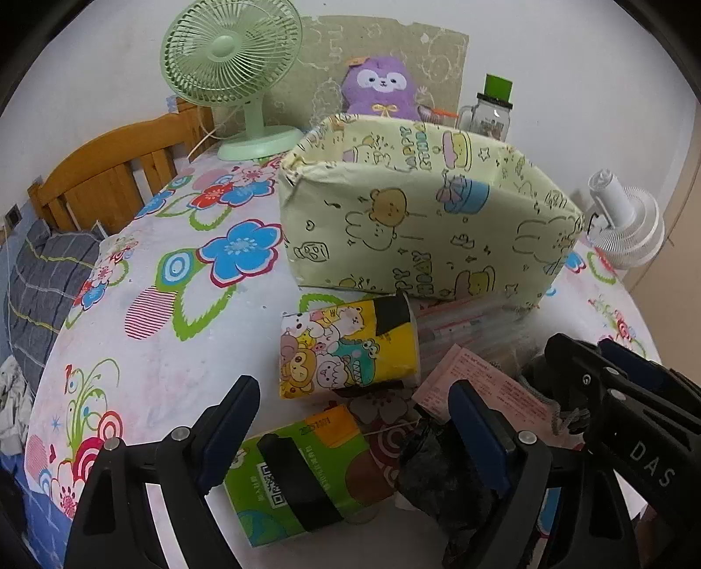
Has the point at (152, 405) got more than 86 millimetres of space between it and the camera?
Yes
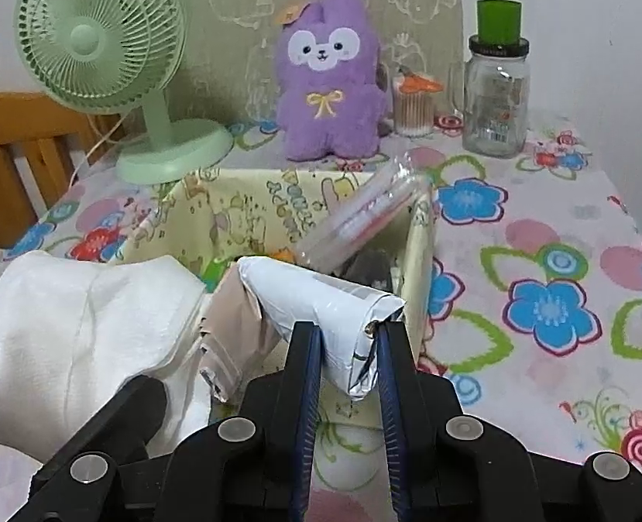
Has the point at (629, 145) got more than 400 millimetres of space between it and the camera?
Yes
